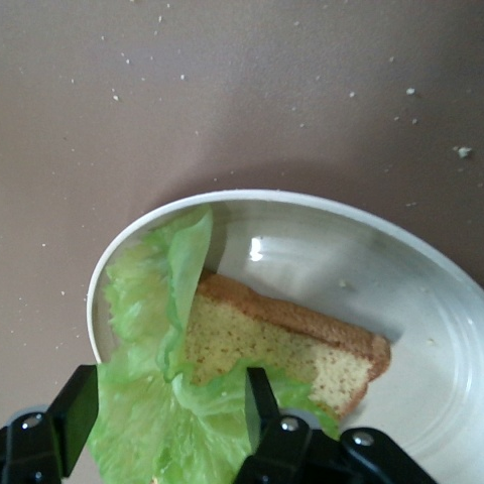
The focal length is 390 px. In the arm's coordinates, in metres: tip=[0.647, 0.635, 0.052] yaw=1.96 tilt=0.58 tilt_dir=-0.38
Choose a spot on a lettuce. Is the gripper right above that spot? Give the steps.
Lettuce: at (168, 429)
Where the gripper would land: (180, 374)
Gap right in the picture ≈ -0.002 m
Gap up in the picture ≈ -0.029 m
Picture right, in the arm's axes = (cos(yaw), sin(yaw)) = (cos(1.96), sin(1.96)) = (-0.379, 0.925)
Picture up, in the arm's axes = (-sin(yaw), cos(yaw)) = (-0.925, -0.379)
Move = gap right · picture right + gap up · picture up = -0.002 · (-0.379, 0.925) + (-0.029) · (-0.925, -0.379) = (0.028, 0.009) m
Target = tip + move = (0.647, 0.635) + (0.028, 0.009) = (0.675, 0.644) m
Distance to move = √(0.028² + 0.009²) = 0.029 m
Lined up (within 0.02 m)? 0.029 ≥ 0.02, so no
